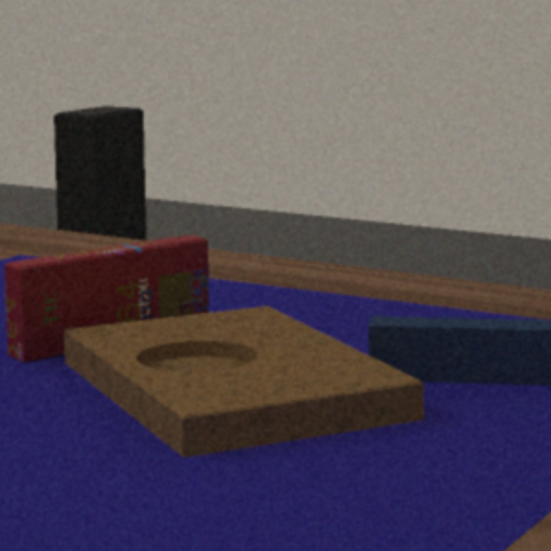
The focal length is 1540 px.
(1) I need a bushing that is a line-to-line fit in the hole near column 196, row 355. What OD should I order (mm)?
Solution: About 31 mm
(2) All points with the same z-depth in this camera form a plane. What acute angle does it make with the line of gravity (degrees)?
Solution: About 12°
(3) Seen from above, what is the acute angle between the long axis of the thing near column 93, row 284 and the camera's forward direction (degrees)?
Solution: About 51°
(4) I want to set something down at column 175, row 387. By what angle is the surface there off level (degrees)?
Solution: About 0°
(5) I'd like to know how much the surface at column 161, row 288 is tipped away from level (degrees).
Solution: About 90°
